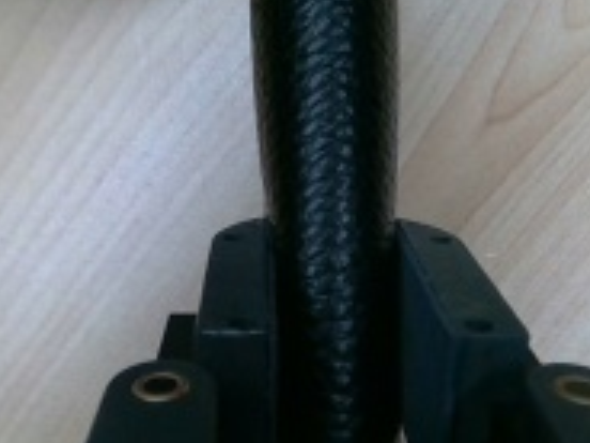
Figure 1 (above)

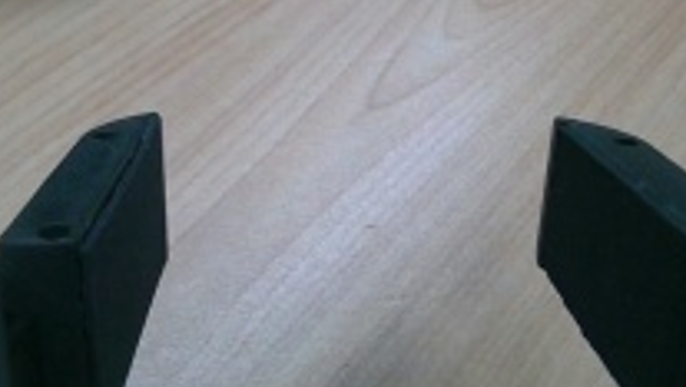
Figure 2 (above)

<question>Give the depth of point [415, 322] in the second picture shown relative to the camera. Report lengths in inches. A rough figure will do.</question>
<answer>6 inches</answer>
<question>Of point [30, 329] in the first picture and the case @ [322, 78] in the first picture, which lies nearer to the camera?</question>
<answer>the case @ [322, 78] in the first picture</answer>
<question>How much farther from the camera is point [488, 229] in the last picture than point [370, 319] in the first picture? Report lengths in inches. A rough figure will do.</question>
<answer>2 inches</answer>
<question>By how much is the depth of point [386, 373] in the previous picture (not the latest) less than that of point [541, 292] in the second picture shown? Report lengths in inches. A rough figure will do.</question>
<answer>2 inches</answer>
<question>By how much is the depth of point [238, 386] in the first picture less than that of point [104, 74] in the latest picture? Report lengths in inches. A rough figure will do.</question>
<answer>4 inches</answer>
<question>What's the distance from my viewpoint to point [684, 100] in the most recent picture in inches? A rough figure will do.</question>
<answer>7 inches</answer>
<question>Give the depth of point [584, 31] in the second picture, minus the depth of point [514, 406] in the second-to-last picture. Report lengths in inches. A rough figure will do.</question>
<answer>4 inches</answer>
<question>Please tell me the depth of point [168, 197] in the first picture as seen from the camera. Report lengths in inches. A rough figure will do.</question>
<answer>7 inches</answer>
